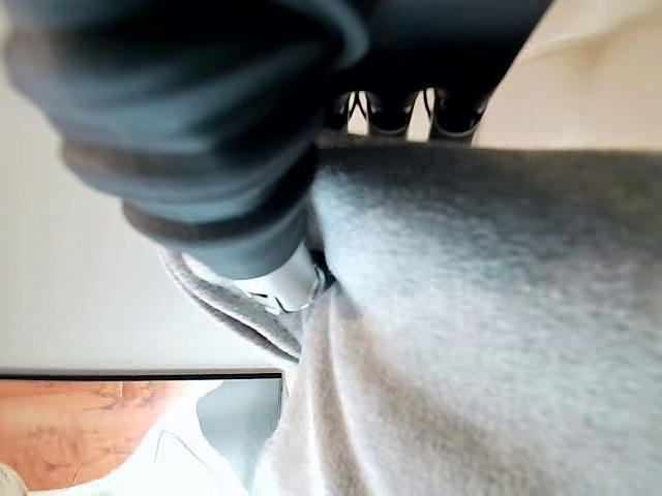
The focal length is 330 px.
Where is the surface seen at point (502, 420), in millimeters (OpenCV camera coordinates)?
(40, 34, 71)

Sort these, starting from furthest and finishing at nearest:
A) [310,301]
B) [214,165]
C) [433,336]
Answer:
[310,301] > [433,336] > [214,165]

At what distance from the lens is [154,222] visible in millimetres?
68

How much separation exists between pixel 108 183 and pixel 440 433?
8.9 centimetres

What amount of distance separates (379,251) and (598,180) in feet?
0.142

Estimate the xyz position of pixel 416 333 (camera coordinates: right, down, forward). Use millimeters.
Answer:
(25, 17, 82)

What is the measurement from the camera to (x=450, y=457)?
3.00 inches

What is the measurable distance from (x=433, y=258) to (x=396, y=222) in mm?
12

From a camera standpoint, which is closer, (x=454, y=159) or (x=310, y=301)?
(x=454, y=159)

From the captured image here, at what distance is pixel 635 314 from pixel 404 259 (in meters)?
0.041

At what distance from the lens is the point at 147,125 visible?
0.053 m

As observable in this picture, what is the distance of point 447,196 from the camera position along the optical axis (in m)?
0.071

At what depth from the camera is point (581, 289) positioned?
5.9 centimetres

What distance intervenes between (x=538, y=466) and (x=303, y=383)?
61 mm

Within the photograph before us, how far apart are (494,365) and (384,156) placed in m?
0.054

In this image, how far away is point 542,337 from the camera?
0.212ft

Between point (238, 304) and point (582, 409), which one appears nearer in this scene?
point (582, 409)

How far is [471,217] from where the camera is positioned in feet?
0.226

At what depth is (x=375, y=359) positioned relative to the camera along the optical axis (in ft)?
0.292

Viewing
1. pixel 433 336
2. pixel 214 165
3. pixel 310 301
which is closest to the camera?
pixel 214 165

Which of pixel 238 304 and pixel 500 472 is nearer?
pixel 500 472

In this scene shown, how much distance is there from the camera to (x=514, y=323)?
68 millimetres

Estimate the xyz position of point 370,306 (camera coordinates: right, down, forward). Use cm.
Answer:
(1.5, 1.2, 8.9)
